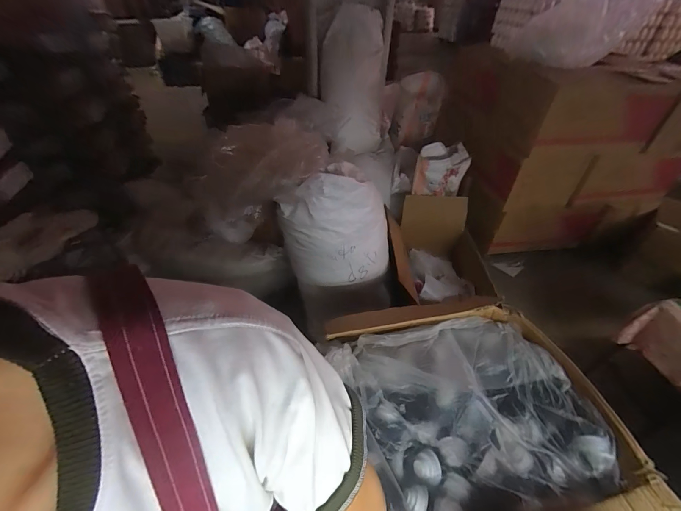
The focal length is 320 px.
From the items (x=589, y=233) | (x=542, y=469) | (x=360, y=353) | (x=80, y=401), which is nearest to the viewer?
(x=80, y=401)

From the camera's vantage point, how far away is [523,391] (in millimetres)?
786

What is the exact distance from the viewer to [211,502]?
0.191 m

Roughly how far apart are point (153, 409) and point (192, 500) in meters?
0.067

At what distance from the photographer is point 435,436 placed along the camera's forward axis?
739mm

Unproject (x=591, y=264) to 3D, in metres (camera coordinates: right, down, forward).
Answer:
(1.425, 0.052, 1.803)

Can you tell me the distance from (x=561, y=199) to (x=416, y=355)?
135.9 centimetres

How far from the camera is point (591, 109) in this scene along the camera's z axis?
136.9cm

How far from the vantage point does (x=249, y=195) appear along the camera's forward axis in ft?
3.897

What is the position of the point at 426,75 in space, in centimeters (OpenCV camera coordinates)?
(50.6, -105.7, 186.7)

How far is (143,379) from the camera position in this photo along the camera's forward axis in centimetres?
15.7

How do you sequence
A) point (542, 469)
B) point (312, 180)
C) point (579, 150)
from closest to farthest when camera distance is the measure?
point (542, 469)
point (312, 180)
point (579, 150)

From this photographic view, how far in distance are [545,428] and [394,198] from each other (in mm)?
1428

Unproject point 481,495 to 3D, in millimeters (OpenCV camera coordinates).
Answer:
(292, 496, 656)

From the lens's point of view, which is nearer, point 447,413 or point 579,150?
point 447,413

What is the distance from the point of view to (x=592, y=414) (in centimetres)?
72.4

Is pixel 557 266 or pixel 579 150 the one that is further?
pixel 557 266

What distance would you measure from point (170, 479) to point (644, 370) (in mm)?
1760

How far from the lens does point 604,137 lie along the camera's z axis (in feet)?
4.740

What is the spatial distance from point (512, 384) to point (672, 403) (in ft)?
3.273

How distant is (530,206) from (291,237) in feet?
4.333

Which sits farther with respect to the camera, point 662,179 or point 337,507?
point 662,179

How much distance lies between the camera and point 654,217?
1.727 meters
